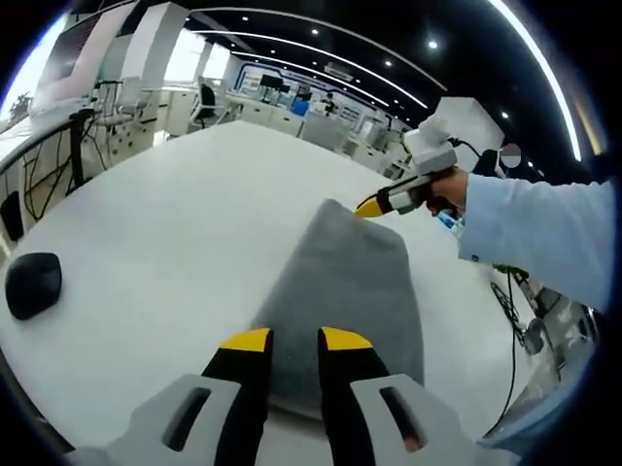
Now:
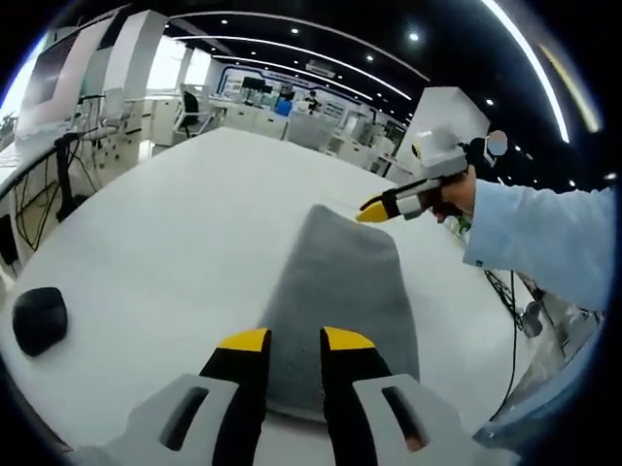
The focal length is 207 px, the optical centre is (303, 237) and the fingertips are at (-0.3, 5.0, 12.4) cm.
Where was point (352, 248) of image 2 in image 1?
[361, 244]
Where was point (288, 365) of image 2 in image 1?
[287, 355]
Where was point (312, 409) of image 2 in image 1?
[313, 406]
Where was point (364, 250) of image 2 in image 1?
[374, 248]
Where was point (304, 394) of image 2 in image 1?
[306, 390]
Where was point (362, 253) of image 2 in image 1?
[372, 251]
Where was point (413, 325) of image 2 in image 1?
[419, 323]
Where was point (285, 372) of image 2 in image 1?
[285, 362]
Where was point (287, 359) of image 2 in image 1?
[286, 349]
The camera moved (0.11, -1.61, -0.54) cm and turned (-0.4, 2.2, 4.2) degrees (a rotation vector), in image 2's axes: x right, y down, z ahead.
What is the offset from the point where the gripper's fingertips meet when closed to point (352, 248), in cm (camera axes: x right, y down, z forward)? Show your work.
Match in image 1: (361, 244)
Lens distortion: small
Corrected for the turn = (361, 244) rotated by (0.4, -2.2, -4.2) degrees = (353, 239)
Shift in y = 239 − 248 = -9 px, too small to triangulate
Depth ≈ 35.6 cm
Right of the camera = (x − centre x) × depth / focal length = (352 − 303) × 35.6 / 207 = 8.4 cm
Down from the camera = (y − centre y) × depth / focal length = (248 − 237) × 35.6 / 207 = 1.9 cm
Offset = (right, down, depth) − fingertips = (8.4, 1.9, 35.6) − (-0.3, 5.0, 12.4) = (8.7, -3.1, 23.2) cm
Between the fingers? no
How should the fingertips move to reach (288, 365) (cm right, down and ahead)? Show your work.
Match in image 1: (287, 355)
Lens distortion: too large to triangulate
Depth ≈ 16.1 cm
Right of the camera ≈ -1.4 cm
Down from the camera ≈ 11.6 cm
Offset = (right, down, depth) − fingertips = (-1.4, 11.6, 16.1) − (-0.3, 5.0, 12.4) = (-1.1, 6.6, 3.7) cm
Between the fingers? no
